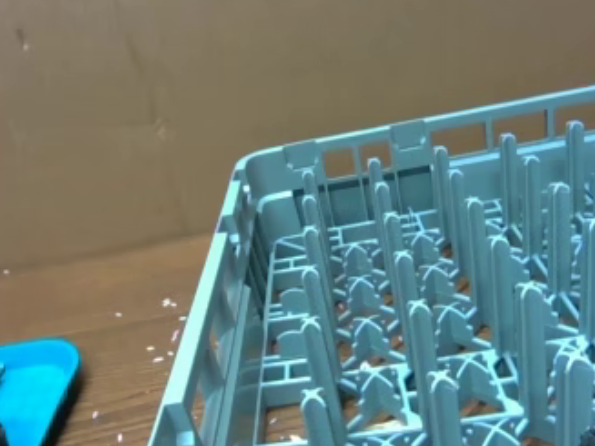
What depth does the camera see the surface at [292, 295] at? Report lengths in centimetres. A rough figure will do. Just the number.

45

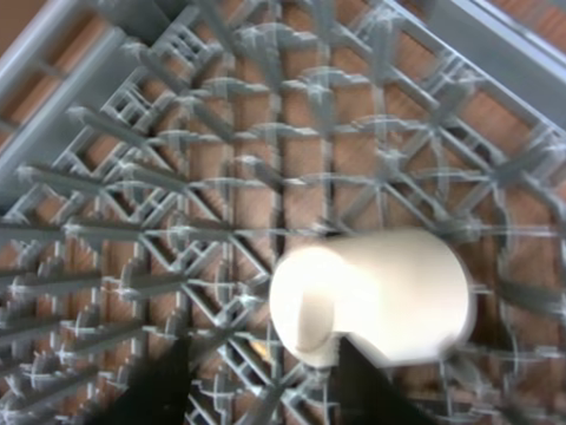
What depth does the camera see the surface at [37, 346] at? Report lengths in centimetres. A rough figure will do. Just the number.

31

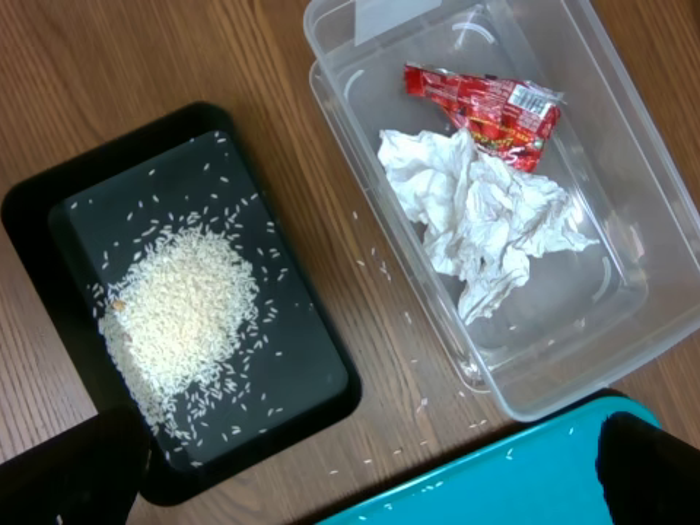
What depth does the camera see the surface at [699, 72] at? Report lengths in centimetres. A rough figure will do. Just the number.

43

